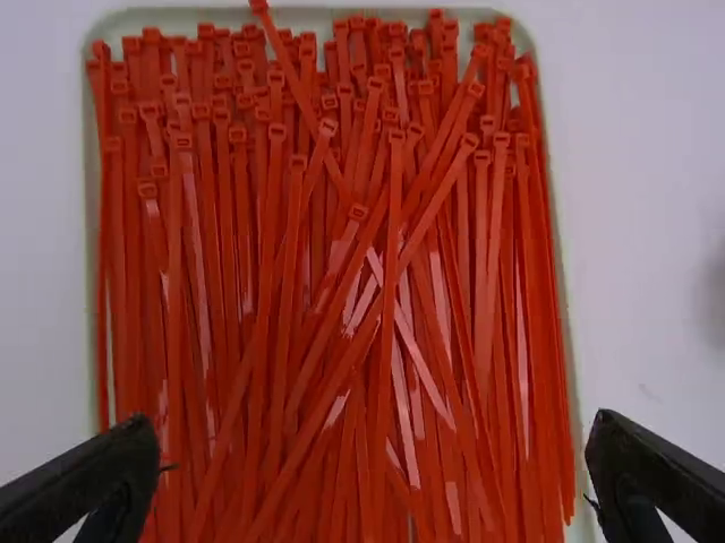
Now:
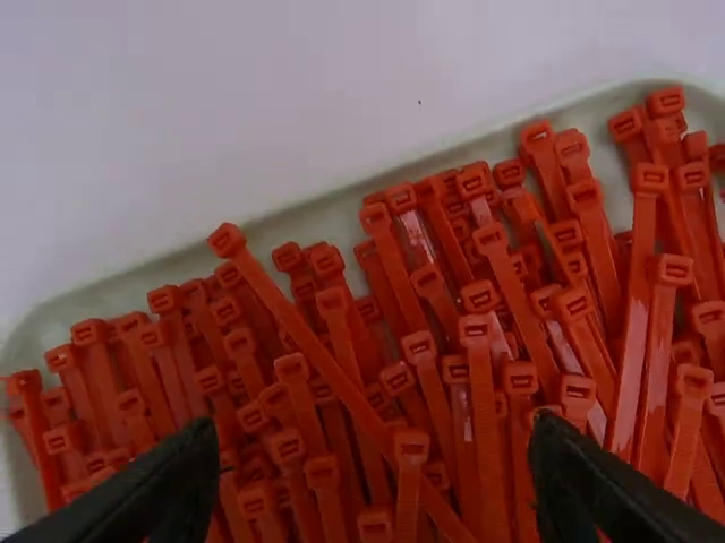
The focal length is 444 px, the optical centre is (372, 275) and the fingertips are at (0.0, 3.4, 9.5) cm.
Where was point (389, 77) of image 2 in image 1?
out of view
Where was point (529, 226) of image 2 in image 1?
[418, 60]
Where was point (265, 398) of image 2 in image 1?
[254, 93]
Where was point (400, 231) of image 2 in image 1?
[352, 40]
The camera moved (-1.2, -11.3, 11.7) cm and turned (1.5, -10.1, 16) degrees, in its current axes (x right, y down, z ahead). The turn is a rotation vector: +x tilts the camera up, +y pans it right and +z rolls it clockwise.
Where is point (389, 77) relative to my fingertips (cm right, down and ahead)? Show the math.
Match in image 1: out of view, so can't triangulate
Depth: about 16.4 cm
Right of the camera = (x - centre x) * depth / focal length = (389 - 372) * 16.4 / 444 = 0.6 cm
Down from the camera = (y - centre y) * depth / focal length = (77 - 275) * 16.4 / 444 = -7.3 cm
Offset = (right, down, depth) - fingertips = (0.6, -7.3, 16.4) - (0.0, 3.4, 9.5) = (0.6, -10.7, 6.9) cm
Between the fingers? no
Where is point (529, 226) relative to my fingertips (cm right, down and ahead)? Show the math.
Match in image 1: (418, 60)
Lens distortion: small
Without the rotation = (418, 60) rotated by (-1.5, 10.1, -16) degrees = (436, 54)
Shift in y = 54 - 226 = -172 px
Pixels from centre = 54 - 275 = -221 px
Depth = (focal length * move down - pixels from centre * move ahead) / shift = (444 * (-11.3) - (-221) * 11.7) / (-172) = (-5017.2 - (-2585.7)) / (-172) = -2431.5 / (-172) = 14.1 cm
Right of the camera = (x - centre x) * depth / focal length = (529 - 372) * 14.1 / 444 = 5.0 cm
Down from the camera = (y - centre y) * depth / focal length = (226 - 275) * 14.1 / 444 = -1.6 cm
Offset = (right, down, depth) - fingertips = (5.0, -1.6, 14.1) - (0.0, 3.4, 9.5) = (5.0, -5.0, 4.6) cm
Between the fingers? no
